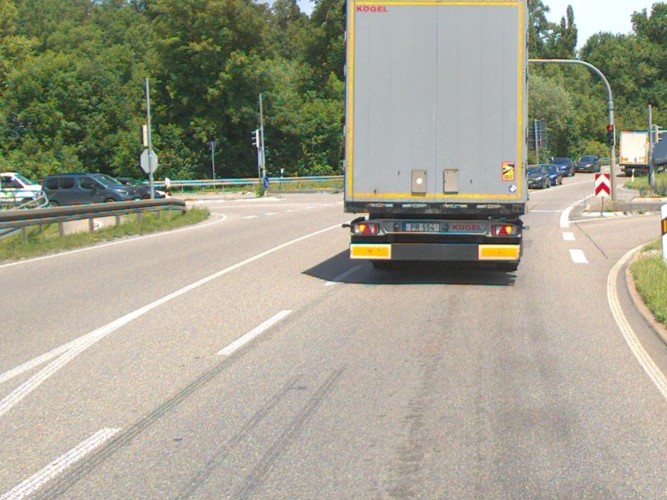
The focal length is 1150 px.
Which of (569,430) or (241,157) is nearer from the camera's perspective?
(569,430)

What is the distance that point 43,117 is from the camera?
81.6m

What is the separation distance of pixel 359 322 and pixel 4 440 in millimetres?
5641

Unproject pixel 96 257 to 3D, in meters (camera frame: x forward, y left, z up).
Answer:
(21.40, 4.25, -0.12)

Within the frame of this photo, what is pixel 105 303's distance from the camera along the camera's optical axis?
46.4 ft

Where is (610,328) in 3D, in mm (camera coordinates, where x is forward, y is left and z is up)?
(11435, -2787, -770)

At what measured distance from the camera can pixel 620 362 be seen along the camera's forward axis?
940 centimetres

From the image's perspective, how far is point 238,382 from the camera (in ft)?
28.8

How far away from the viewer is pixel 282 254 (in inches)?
866

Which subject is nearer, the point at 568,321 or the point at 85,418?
the point at 85,418

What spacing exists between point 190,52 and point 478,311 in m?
63.9

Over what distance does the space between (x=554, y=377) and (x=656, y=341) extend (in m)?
2.23

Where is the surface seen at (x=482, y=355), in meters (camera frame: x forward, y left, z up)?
(10.08, -1.31, -0.88)

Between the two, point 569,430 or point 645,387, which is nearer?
point 569,430

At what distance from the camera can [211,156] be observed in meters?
76.3

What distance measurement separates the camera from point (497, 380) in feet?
28.5

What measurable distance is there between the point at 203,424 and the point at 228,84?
6866 centimetres

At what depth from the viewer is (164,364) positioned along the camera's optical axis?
32.2ft

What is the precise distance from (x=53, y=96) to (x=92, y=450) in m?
78.2

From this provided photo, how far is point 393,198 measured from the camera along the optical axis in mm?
15687

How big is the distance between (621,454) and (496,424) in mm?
1017

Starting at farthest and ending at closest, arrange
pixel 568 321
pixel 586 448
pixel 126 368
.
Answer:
pixel 568 321 > pixel 126 368 > pixel 586 448

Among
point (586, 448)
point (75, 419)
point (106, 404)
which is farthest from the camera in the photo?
point (106, 404)
